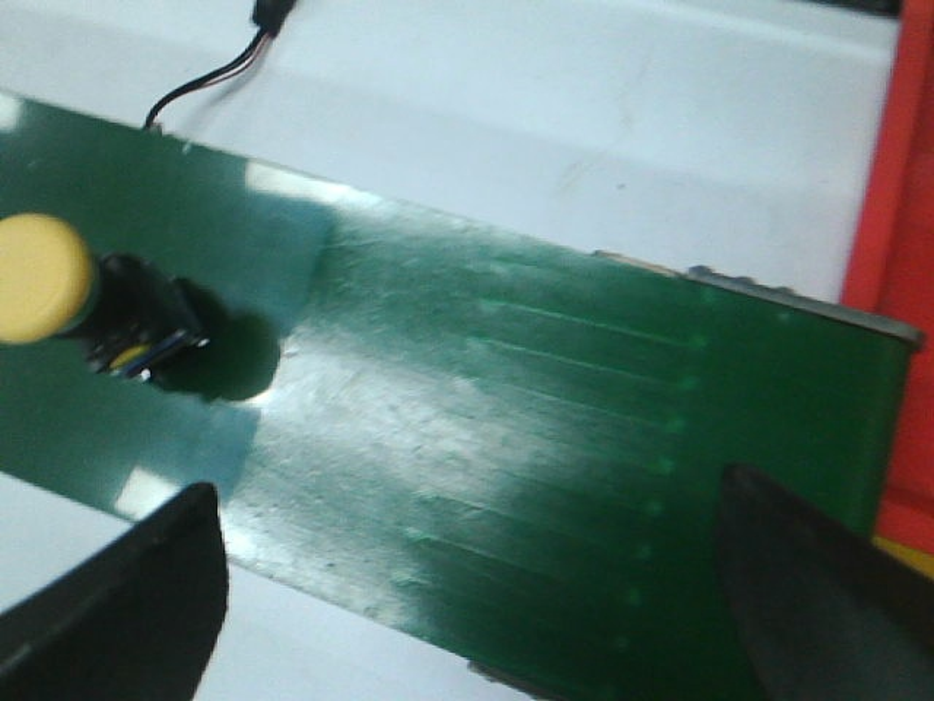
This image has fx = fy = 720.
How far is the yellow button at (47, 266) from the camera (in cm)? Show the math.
Physical span ~ 3.4 cm
Endpoints: (47, 216), (47, 336)
Apparent span = 336 - 216 = 120 px
Distance from the camera = focal length * physical span / apparent span = 720 * 3.4 / 120 = 20.4 cm
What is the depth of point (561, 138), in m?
0.344
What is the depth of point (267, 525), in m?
0.252
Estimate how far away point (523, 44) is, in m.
0.358
